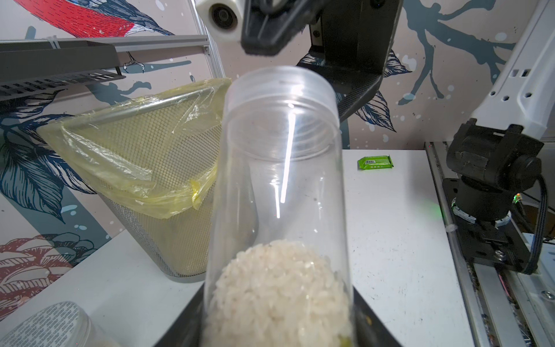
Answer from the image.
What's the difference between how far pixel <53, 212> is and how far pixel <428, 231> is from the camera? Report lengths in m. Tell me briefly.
0.114 meters behind.
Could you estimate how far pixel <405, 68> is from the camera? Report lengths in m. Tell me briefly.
0.516 meters or so.
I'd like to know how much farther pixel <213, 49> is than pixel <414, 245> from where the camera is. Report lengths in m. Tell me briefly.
0.438 meters more distance.
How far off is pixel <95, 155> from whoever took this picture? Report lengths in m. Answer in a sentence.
The camera is 0.211 meters from pixel <95, 155>.
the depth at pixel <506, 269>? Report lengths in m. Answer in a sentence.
Pixel <506, 269> sits about 0.262 meters away.
